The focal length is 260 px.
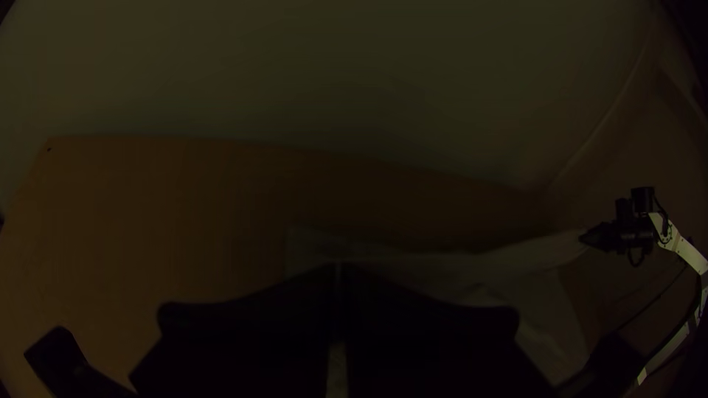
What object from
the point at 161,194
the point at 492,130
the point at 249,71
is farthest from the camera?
the point at 492,130

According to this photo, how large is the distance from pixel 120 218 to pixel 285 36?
256 mm

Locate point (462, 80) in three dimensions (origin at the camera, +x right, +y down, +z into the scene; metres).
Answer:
(0.198, -0.194, 0.339)

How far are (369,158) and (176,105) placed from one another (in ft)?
0.960

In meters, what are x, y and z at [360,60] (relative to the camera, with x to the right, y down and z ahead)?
(0.028, -0.178, 0.285)

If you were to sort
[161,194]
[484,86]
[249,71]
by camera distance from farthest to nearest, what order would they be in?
[484,86]
[249,71]
[161,194]

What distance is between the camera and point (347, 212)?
11.67 inches

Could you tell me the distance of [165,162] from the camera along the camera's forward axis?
24.0cm

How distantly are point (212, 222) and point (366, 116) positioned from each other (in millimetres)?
258

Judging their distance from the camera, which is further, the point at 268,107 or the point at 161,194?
the point at 268,107

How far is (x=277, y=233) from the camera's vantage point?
0.241 meters

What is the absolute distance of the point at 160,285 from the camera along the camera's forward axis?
161 mm

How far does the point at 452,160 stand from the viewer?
48.8 cm

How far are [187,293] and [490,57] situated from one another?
49.5 centimetres

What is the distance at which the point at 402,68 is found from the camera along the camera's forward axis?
1.001ft

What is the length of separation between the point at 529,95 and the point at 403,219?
1.337ft

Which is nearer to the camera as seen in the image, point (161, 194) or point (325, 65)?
point (161, 194)

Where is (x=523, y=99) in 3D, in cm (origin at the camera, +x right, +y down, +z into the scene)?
(38.7, -21.4, 39.6)

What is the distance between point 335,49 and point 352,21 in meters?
0.041

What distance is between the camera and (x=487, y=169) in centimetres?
54.9

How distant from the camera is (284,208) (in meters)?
0.264

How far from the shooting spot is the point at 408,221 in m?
0.329

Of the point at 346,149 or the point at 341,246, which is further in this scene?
the point at 346,149
